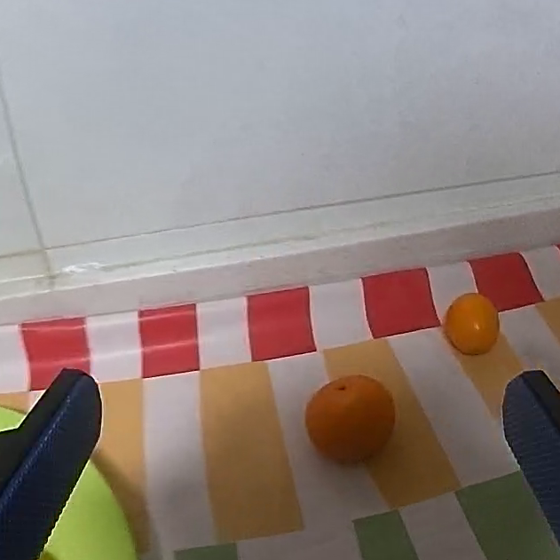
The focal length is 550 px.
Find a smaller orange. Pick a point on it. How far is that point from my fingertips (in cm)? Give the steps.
Where the fingertips would meet: pixel (300, 370), depth ≈ 13.1 cm
Smaller orange: pixel (470, 323), depth ≈ 28.7 cm
Forward = object depth - fingertip depth = 28.7 - 13.1 = 15.6 cm
Right of the fingertips ≈ 9.3 cm
Down from the fingertips ≈ 1.8 cm
Total distance = √(forward² + right² + down²) = √(15.6² + 9.3² + 1.8²) = 18.3 cm
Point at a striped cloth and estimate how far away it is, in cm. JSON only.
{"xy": [273, 556], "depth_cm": 19.8}
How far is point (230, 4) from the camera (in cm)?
25.2
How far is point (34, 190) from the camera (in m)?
0.275
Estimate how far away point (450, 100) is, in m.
0.308
